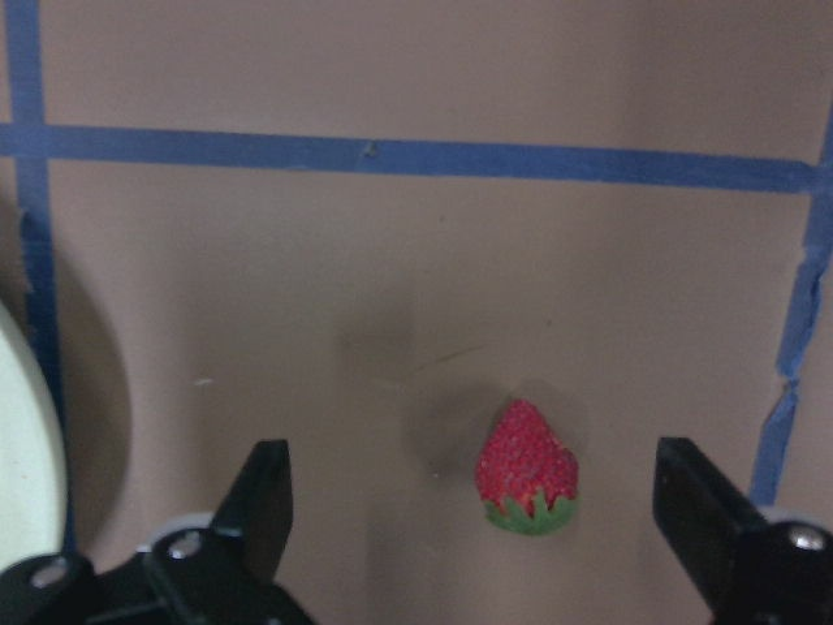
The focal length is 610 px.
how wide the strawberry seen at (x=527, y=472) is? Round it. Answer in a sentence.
The estimated width of the strawberry seen at (x=527, y=472) is 3 cm.
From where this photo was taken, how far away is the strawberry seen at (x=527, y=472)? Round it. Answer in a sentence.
In this image, the depth of the strawberry seen at (x=527, y=472) is roughly 18 cm.
